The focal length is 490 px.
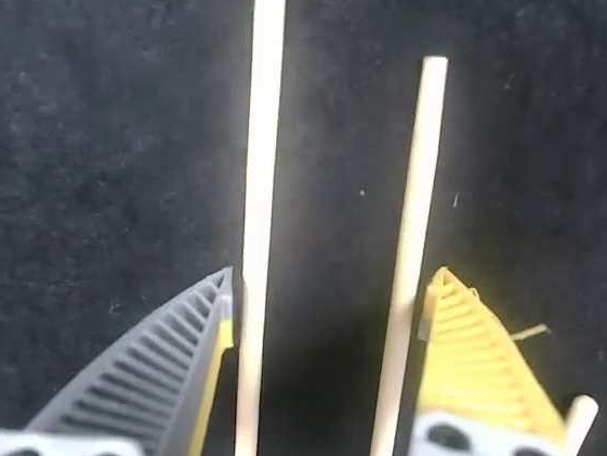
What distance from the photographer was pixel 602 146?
11.9cm

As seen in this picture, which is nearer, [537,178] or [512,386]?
[512,386]

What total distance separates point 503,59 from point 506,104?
10mm

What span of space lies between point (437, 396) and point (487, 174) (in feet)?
0.191

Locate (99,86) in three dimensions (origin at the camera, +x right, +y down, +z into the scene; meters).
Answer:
(-0.046, -0.032, 0.110)

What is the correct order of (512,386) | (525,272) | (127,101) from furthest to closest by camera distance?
(525,272) > (127,101) > (512,386)

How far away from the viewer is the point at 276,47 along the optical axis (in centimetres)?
10.8

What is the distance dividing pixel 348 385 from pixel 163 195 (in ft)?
0.248

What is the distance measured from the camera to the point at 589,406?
148 millimetres

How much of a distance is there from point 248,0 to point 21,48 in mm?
51

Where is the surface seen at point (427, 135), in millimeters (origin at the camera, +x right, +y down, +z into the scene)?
(29, -22, 117)

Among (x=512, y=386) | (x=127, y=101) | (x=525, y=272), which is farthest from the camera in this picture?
(x=525, y=272)

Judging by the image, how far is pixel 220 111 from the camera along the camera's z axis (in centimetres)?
11.4

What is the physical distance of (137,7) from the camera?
0.104m

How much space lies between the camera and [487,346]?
99 millimetres

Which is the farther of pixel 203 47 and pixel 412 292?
pixel 412 292

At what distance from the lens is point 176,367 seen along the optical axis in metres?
0.094

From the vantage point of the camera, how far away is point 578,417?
14.8cm

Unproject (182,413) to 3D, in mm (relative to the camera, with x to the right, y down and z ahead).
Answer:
(-21, 32, 87)

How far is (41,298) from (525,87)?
131 mm

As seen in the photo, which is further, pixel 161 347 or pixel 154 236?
pixel 154 236

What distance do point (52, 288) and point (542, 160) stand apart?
128mm

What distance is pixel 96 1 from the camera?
0.103 m
